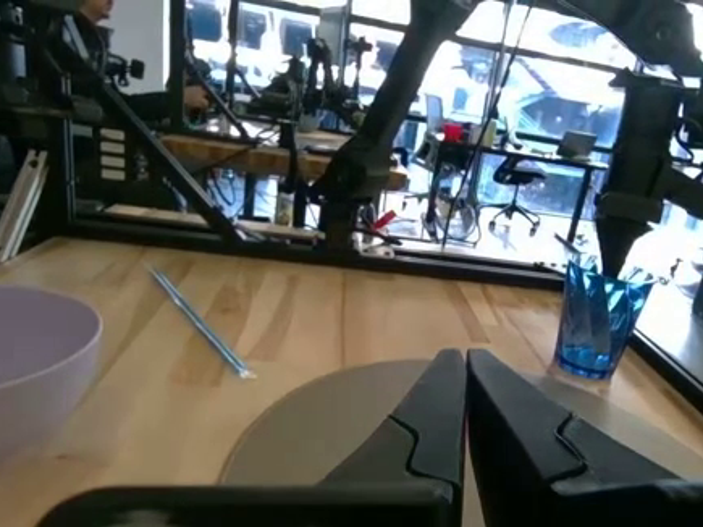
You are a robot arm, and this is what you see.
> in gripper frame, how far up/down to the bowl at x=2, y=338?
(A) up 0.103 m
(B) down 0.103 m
B
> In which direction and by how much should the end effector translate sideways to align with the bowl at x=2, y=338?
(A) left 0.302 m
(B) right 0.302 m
A
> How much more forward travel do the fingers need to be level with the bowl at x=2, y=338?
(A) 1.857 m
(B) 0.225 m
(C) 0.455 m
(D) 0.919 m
B
